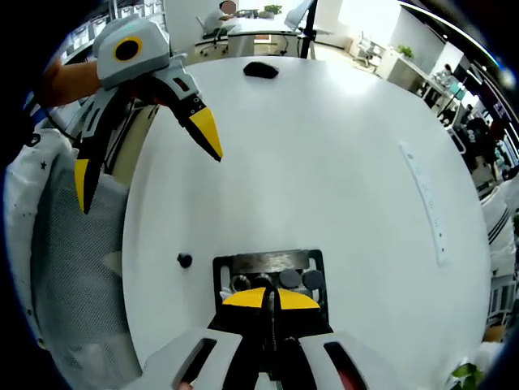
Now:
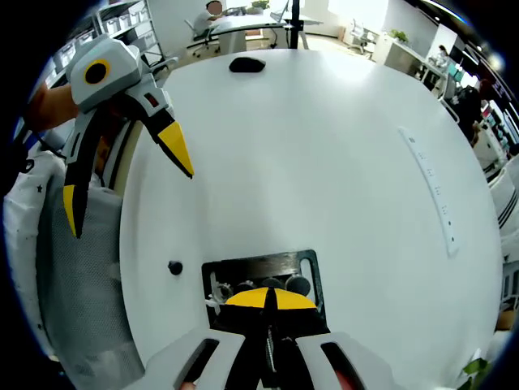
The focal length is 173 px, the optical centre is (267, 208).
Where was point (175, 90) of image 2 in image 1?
hidden
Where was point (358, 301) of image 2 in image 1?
[357, 300]
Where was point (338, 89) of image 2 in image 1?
[345, 102]
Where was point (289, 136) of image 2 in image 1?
[300, 143]
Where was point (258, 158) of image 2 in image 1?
[270, 161]
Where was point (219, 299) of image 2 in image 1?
[232, 292]
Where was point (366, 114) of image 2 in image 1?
[370, 128]
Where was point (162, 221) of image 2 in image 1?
[171, 213]
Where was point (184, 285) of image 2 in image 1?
[192, 279]
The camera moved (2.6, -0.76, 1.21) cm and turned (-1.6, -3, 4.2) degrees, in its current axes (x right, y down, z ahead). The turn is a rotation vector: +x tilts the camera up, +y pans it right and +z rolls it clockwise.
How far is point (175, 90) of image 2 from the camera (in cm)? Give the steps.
Same point in image 1: hidden, so can't triangulate
Estimated depth: about 33.3 cm
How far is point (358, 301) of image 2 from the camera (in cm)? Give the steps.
Same point in image 1: (357, 300)
Lens distortion: too large to triangulate
Estimated depth: about 17.4 cm
